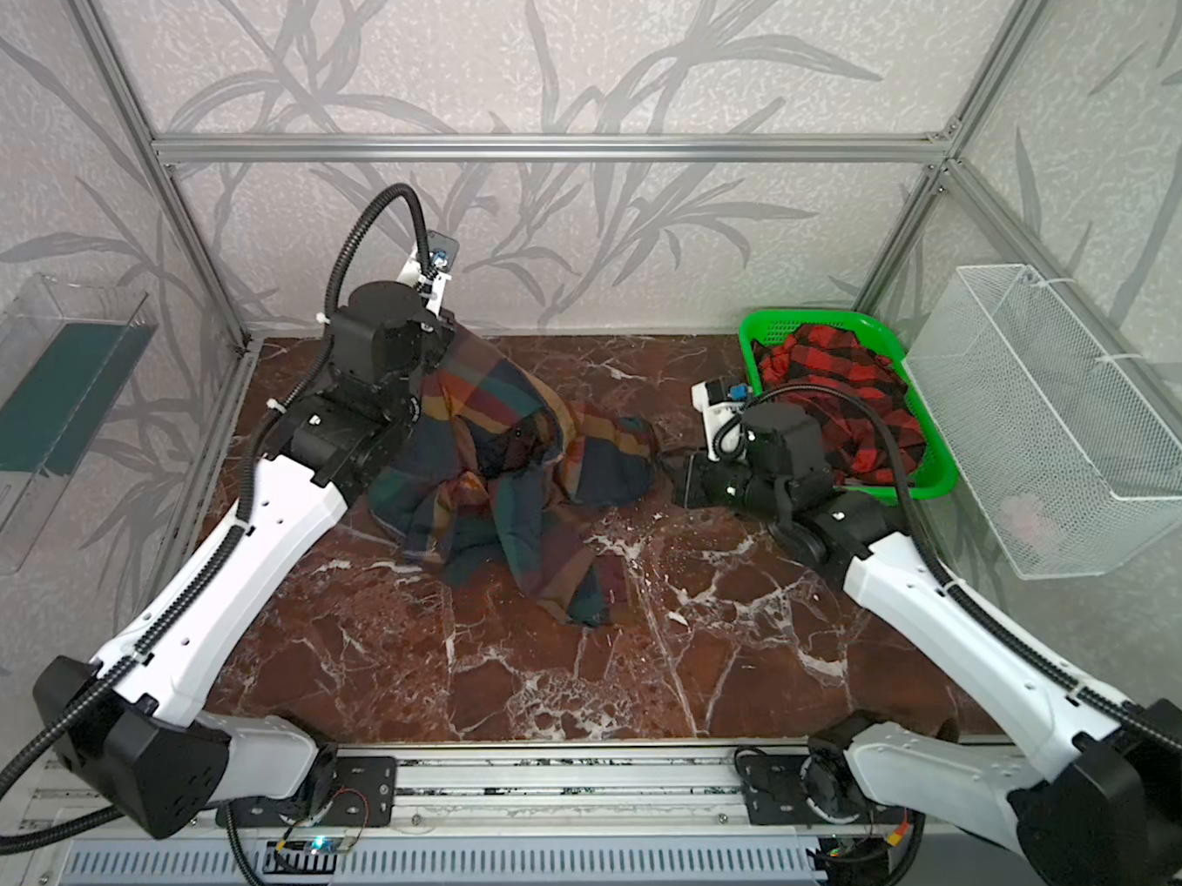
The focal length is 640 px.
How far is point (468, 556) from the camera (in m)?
0.934
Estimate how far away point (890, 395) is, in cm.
104.4
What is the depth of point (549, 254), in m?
1.155
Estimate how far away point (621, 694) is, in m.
0.832
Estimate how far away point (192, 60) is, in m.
0.885
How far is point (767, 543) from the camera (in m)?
0.975
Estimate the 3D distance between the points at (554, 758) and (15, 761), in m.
0.595
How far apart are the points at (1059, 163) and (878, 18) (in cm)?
29.5
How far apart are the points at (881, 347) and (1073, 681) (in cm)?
79.0
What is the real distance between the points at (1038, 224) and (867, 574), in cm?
62.7
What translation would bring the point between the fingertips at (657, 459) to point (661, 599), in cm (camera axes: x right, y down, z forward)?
2.9, 21.0, 10.4
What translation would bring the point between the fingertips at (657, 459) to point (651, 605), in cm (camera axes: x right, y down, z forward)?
1.3, 21.8, 10.2
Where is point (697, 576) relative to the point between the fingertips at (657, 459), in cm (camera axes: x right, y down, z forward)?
8.8, 18.7, 13.4
